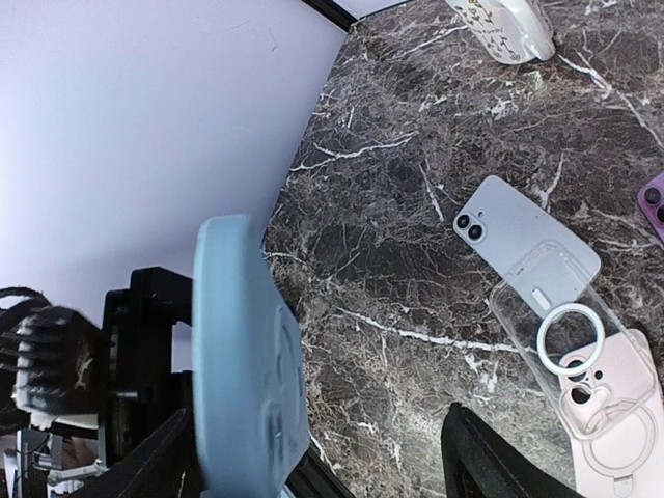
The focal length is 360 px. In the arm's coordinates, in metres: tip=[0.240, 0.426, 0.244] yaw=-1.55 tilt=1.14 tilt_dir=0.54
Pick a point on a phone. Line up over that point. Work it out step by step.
Phone: at (501, 223)
Spot straight below the gripper: (538, 399)
Gap right in the image: about -0.002 m
Gap up in the image: about 0.158 m
Image right, in the arm's axes = (cos(yaw), sin(yaw)) = (cos(-1.55), sin(-1.55)) = (0.021, -1.000)
Image up, in the arm's axes = (-sin(yaw), cos(yaw)) = (1.000, 0.021)
Move = gap right * image right + gap up * image up = -0.002 * (0.021, -1.000) + 0.158 * (1.000, 0.021) = (0.158, 0.005) m
Goal = tip + move = (0.240, 0.426) + (0.158, 0.005) = (0.398, 0.431) m
Distance to move = sqrt(0.158^2 + 0.005^2) = 0.158 m
Lined up already (within 0.02 m)? 0.158 >= 0.02, so no
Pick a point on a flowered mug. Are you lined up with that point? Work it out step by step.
Flowered mug: at (515, 30)
Spot straight below the gripper: (538, 399)
Gap right in the image: about 0.100 m (measured in the arm's xy plane; from this camera angle, the point appears left of the landing spot)
Gap up in the image: about 0.319 m
Image right, in the arm's axes = (cos(yaw), sin(yaw)) = (cos(-1.55), sin(-1.55)) = (0.021, -1.000)
Image up, in the arm's axes = (-sin(yaw), cos(yaw)) = (1.000, 0.021)
Move = gap right * image right + gap up * image up = 0.100 * (0.021, -1.000) + 0.319 * (1.000, 0.021) = (0.321, -0.093) m
Goal = tip + move = (0.240, 0.426) + (0.321, -0.093) = (0.561, 0.333) m
Distance to move = sqrt(0.321^2 + (-0.093)^2) = 0.334 m
Lined up (within 0.02 m)? 0.334 >= 0.02, so no
